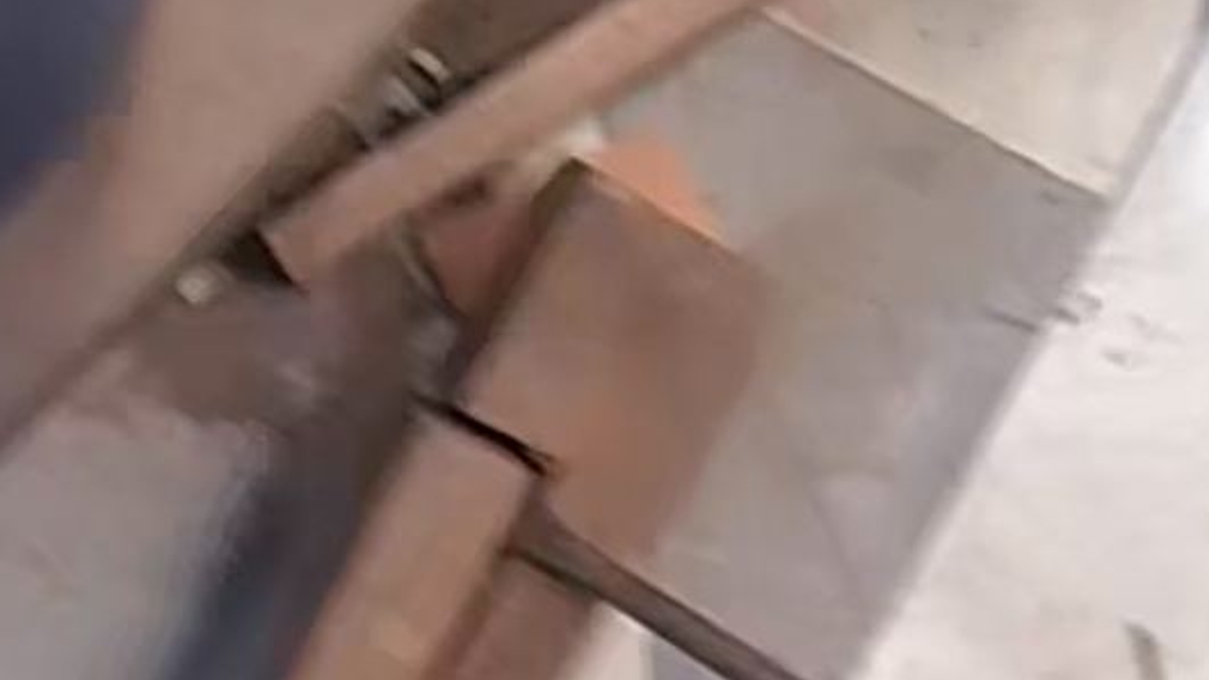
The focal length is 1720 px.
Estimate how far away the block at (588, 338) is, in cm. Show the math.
Endpoints: (719, 241), (560, 514)
Physical size ~ 16.1 cm
Size in the image = sqrt((719 - 560)**2 + (514 - 241)**2) = 316 px
Depth = focal length * physical size / size in the image = 1720 * 16.1 / 316 = 87.6 cm
